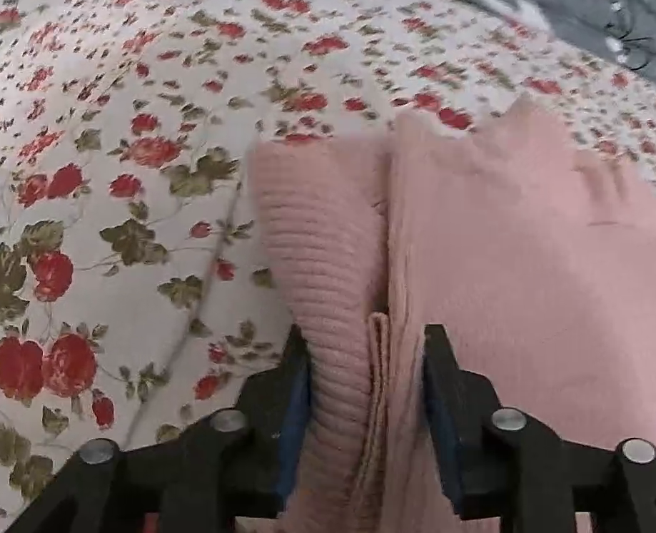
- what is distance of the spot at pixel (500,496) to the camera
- 66 mm
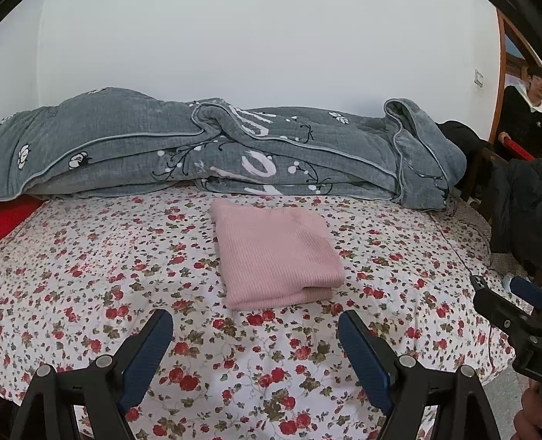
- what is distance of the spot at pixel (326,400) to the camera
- 235 mm
